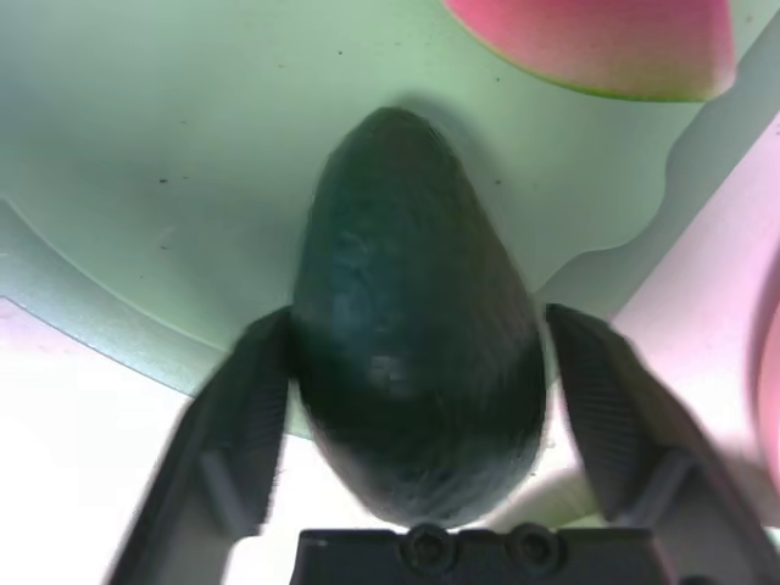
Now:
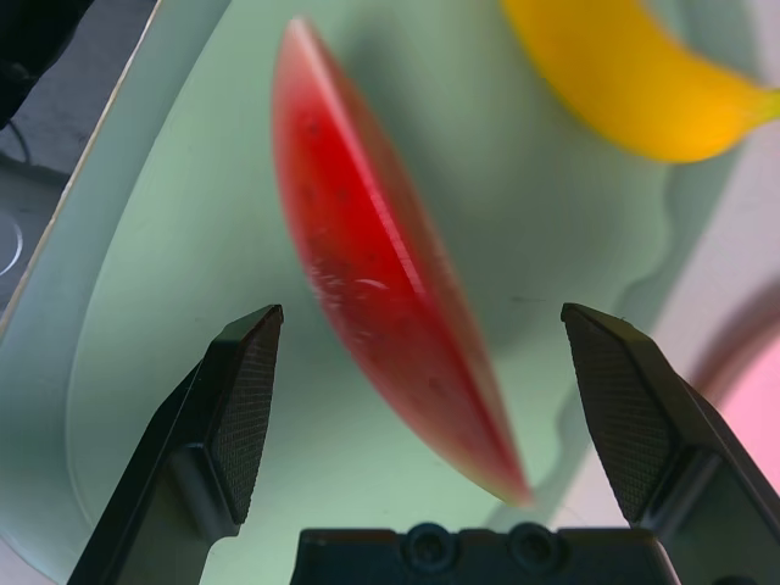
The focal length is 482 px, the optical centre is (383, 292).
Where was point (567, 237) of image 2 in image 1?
out of view
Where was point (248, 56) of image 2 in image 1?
out of view
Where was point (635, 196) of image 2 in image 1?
out of view
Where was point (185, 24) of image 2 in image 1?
out of view
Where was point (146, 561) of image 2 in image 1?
on the gripper
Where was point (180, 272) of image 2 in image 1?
out of view
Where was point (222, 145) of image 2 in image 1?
out of view
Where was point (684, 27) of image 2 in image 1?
out of view
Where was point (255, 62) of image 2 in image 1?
out of view
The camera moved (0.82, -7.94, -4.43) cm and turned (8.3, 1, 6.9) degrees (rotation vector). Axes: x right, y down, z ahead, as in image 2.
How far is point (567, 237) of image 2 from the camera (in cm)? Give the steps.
In image 1: out of view, so can't triangulate
Depth ~ 18.5 cm
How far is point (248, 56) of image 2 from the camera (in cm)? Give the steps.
In image 1: out of view, so can't triangulate
Depth ~ 15.9 cm
